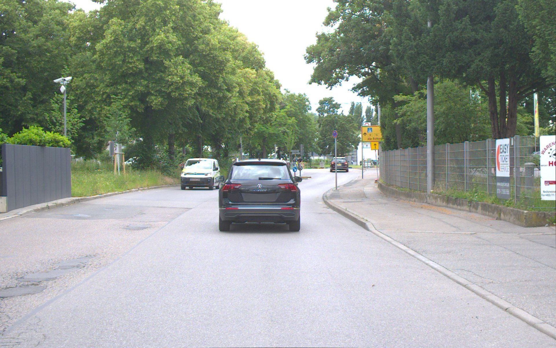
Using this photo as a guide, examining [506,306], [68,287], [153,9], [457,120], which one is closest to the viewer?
[506,306]

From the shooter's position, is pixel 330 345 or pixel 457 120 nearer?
pixel 330 345

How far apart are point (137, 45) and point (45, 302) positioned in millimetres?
50419

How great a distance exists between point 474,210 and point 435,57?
5.51 meters

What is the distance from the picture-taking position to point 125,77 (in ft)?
201

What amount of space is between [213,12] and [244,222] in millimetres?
45969

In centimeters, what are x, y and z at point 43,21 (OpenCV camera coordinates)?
(-1516, -960, 6453)

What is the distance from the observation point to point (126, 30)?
59.6 metres

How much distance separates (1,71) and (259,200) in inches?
1634

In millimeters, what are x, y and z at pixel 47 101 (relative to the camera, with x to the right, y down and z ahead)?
(-14464, -4310, 62757)

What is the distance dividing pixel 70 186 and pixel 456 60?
15.8 metres

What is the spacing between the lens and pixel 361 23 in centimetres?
4021

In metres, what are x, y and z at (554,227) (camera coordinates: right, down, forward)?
(5.38, 1.10, 19.20)

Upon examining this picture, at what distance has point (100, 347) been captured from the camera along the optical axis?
26.6 ft

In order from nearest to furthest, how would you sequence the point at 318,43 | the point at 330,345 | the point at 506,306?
the point at 330,345
the point at 506,306
the point at 318,43

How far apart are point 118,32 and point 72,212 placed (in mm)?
31403

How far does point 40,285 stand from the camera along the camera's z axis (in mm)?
12649

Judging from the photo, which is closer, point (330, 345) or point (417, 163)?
point (330, 345)

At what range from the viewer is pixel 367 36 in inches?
1658

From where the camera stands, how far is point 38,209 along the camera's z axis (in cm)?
3058

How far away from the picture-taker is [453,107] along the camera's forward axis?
32965 millimetres

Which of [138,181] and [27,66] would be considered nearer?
[138,181]

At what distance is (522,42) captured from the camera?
87.3 ft
